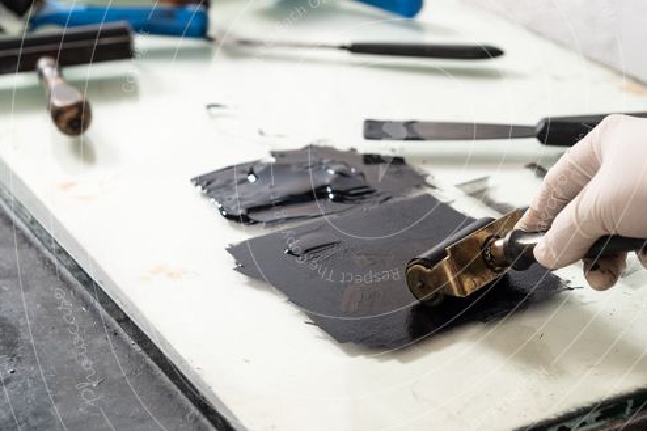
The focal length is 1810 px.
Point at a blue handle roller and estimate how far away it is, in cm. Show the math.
Pixel: (130, 15)
Opposite edges: (32, 13), (208, 21)
Size in pixels = sqrt((208 - 32)^2 + (21 - 13)^2) = 176 px
Physical size ≈ 15.5 cm
Depth = focal length * physical size / size in pixels = 1810 * 15.5 / 176 = 159.4 cm
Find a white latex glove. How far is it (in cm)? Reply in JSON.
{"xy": [618, 195], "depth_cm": 117.8}
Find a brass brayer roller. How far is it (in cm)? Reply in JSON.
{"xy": [490, 257], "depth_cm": 122.3}
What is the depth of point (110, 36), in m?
1.521
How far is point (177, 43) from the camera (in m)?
1.589
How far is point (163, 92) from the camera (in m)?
1.504
